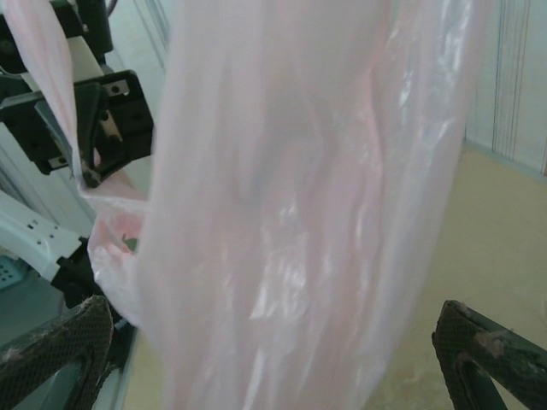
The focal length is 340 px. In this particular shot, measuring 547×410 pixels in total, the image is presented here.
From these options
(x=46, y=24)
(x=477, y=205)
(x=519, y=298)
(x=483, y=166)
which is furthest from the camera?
(x=483, y=166)

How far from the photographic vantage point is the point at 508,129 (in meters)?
0.65

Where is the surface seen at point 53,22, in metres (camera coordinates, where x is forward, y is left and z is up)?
(0.172, 0.112, 0.093)

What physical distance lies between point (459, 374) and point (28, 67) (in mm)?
226

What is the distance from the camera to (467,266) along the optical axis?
45.7cm

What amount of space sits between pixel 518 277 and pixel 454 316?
43.3 cm

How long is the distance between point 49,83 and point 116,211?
0.278 ft

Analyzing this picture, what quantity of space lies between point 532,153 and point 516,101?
0.10m

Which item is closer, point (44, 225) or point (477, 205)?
point (44, 225)

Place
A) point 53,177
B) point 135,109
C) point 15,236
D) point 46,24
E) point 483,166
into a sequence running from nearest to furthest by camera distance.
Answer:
1. point 46,24
2. point 135,109
3. point 15,236
4. point 483,166
5. point 53,177

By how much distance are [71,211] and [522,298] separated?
2.907 feet

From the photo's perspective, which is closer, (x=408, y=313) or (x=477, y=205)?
(x=408, y=313)

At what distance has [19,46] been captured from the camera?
170mm

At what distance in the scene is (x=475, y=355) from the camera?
7.6cm

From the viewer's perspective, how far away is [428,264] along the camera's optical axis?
474 millimetres

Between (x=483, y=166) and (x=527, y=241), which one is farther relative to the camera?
(x=483, y=166)

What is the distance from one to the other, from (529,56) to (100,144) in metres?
0.66

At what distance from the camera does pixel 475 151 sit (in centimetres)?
70.0

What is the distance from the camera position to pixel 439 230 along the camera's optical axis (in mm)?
529

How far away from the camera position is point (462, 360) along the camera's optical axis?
0.264 feet

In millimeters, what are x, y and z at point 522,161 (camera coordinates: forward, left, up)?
(637, -480, 78)

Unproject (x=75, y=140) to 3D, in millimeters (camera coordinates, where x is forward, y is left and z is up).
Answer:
(199, 117, 37)

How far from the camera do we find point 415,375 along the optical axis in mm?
358
